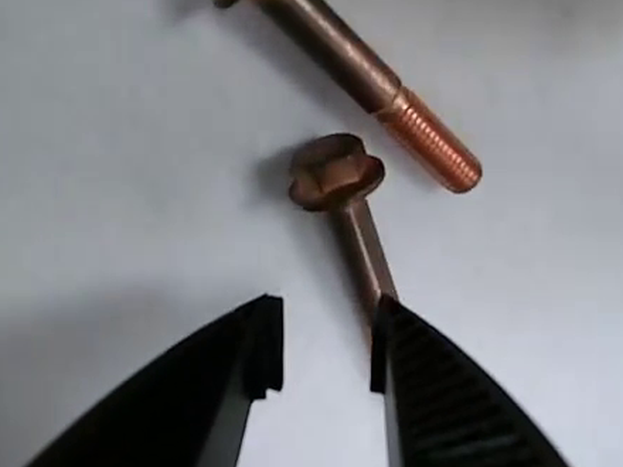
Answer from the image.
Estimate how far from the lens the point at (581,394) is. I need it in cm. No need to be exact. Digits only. 18
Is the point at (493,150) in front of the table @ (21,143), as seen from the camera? nope
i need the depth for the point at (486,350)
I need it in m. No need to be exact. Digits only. 0.17
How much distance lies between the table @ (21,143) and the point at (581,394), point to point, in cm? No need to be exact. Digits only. 16
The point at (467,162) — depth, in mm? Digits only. 142
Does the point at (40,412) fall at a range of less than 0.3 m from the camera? yep
